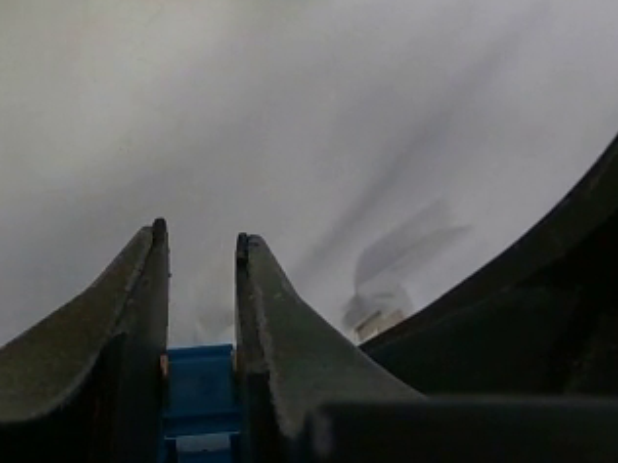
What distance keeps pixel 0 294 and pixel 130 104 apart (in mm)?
85

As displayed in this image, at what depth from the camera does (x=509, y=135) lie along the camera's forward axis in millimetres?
412

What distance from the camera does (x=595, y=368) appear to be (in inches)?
7.00

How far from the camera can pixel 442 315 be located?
6.79 inches

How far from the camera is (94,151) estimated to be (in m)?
0.274

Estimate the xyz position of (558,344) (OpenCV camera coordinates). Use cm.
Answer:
(5.4, 2.4, 17.4)

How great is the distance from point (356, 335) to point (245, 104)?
0.108 metres

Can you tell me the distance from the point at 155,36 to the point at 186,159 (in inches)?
2.01

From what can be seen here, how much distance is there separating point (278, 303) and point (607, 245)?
8.9cm

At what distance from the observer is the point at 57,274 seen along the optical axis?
0.261 m

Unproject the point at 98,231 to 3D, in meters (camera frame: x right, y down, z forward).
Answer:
(-0.076, 0.000, 0.272)

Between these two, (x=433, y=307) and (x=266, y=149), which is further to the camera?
(x=266, y=149)

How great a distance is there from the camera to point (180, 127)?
29.7cm

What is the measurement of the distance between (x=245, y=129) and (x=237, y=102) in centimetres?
1.2

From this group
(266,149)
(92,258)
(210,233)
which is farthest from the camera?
(266,149)

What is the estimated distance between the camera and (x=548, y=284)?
169 millimetres

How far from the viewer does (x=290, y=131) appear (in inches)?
12.92

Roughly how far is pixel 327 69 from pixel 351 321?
0.369ft

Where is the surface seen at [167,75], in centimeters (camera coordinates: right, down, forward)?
(-5.6, -6.2, 29.6)

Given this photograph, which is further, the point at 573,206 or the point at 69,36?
the point at 69,36

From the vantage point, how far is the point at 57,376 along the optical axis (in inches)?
3.11

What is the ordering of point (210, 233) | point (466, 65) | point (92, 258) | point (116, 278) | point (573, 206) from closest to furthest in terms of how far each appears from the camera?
point (116, 278) < point (573, 206) < point (92, 258) < point (210, 233) < point (466, 65)

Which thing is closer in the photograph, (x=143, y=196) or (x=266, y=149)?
(x=143, y=196)
